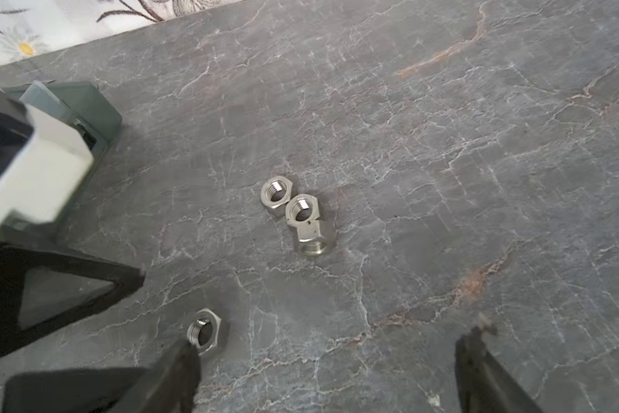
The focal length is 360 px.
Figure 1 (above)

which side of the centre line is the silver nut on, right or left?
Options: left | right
left
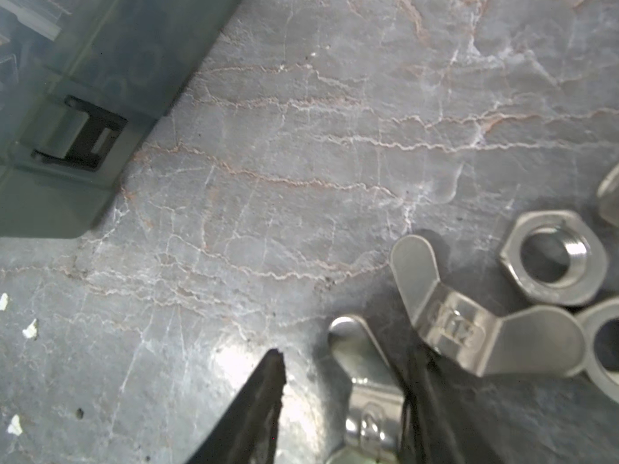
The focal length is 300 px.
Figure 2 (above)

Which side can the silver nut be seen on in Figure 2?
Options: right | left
right
